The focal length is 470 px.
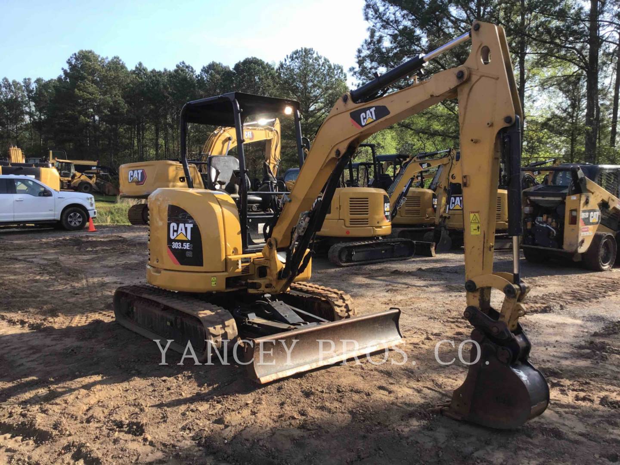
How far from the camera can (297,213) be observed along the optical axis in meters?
4.58

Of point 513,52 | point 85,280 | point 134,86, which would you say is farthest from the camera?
point 134,86

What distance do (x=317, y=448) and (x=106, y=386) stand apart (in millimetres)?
2059

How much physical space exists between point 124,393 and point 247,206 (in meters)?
2.13

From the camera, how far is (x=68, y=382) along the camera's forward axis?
414cm

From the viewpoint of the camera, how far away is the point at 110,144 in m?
47.1

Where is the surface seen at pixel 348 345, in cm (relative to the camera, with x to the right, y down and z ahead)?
(37, 109, 457)

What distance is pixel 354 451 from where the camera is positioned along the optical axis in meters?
3.03

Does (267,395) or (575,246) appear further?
(575,246)

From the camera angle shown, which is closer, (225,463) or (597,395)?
(225,463)

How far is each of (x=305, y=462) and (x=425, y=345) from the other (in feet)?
8.00

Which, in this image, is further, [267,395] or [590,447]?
[267,395]

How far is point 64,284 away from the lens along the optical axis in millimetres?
8219

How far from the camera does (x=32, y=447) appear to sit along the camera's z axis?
3.13 m

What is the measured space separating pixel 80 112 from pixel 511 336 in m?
49.7

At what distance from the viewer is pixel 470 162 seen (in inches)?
133

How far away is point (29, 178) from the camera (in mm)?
14672

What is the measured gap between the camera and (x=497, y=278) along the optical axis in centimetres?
316

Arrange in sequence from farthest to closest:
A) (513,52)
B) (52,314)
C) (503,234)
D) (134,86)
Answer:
1. (134,86)
2. (513,52)
3. (503,234)
4. (52,314)

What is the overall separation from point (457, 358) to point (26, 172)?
2081 centimetres

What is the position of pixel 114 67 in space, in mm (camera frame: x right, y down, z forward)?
(-22581, -19046, 54719)

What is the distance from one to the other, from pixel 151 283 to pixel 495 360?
3.61 m

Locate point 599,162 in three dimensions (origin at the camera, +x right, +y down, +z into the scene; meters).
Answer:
(11.39, -2.76, 18.64)
